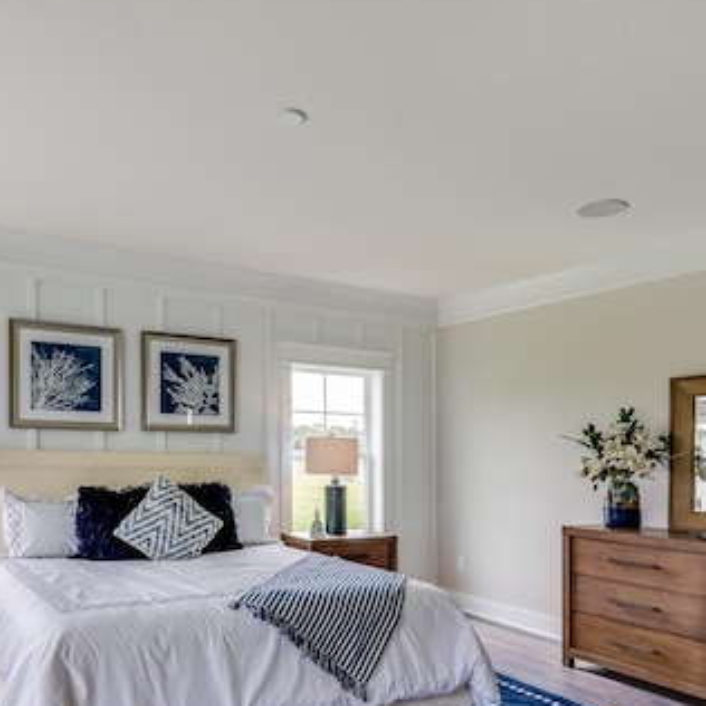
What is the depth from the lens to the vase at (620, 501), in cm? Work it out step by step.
Edges: (622, 479), (622, 528)
Real size parallel to the image plane ≈ 29.0 cm
Apparent size = 528 - 479 = 49 px
Focal length ≈ 720 px
Distance from the camera = focal length · real size / apparent size = 720 · 29.0 / 49 = 426.1 cm
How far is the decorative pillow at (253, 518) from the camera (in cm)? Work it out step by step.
Edges: (253, 487), (253, 544)
Real size parallel to the image plane ≈ 36.1 cm
Apparent size = 544 - 487 = 57 px
Distance from the camera = focal length · real size / apparent size = 720 · 36.1 / 57 = 456.0 cm
